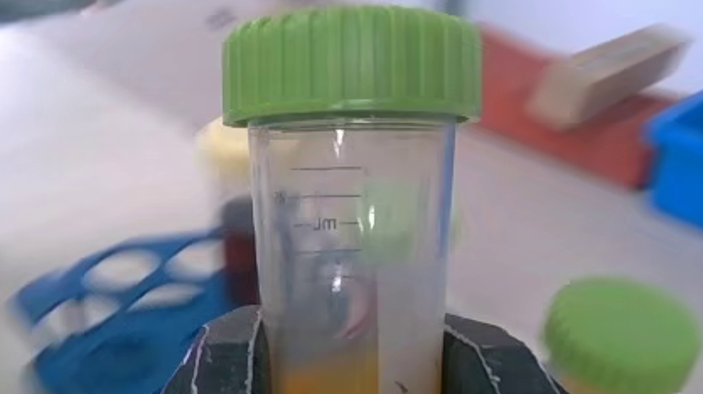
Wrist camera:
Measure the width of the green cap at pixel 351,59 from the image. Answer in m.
0.011 metres
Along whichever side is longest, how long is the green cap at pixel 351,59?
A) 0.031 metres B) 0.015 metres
A
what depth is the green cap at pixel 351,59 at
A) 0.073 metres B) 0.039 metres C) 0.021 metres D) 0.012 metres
A
